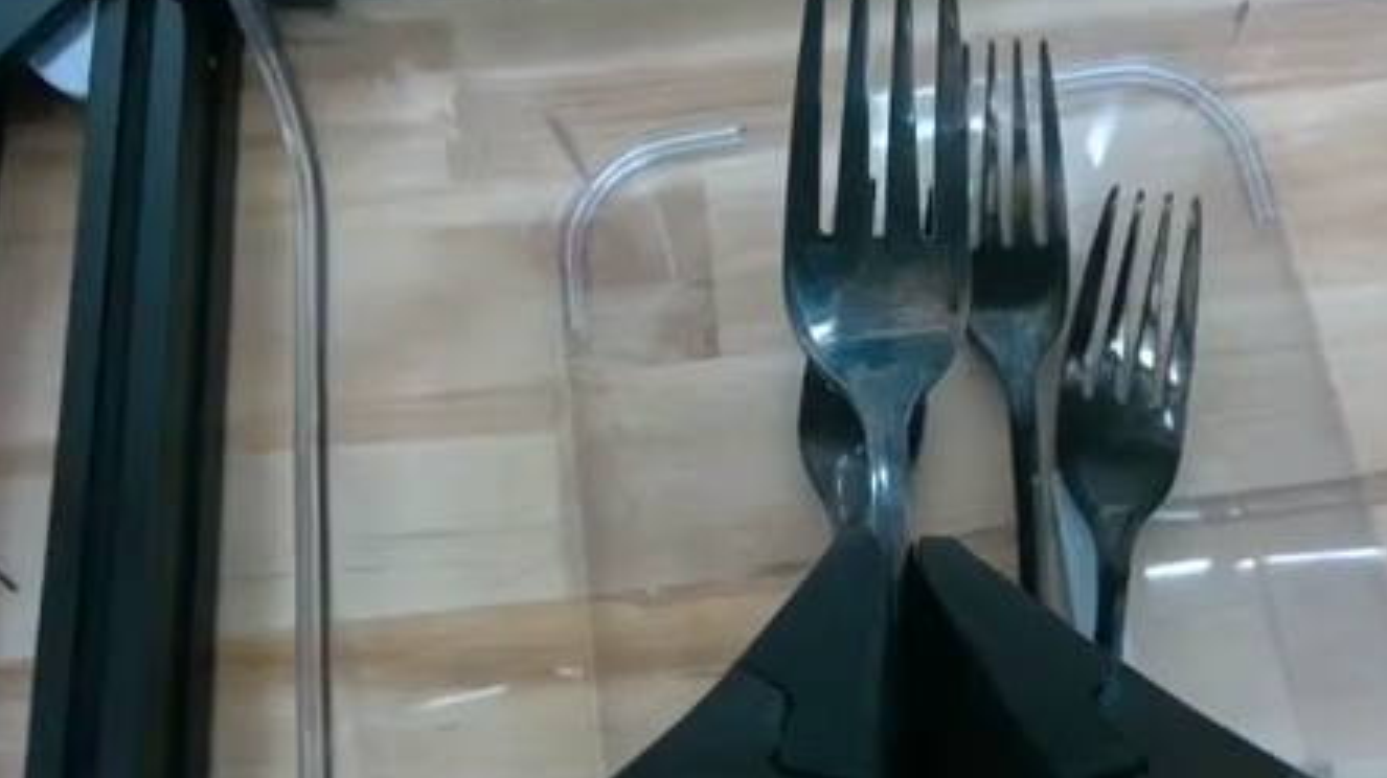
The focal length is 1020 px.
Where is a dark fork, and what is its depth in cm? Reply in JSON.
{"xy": [1121, 421], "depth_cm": 19.0}
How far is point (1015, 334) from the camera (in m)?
0.195
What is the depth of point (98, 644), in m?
0.177
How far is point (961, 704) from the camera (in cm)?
8.0
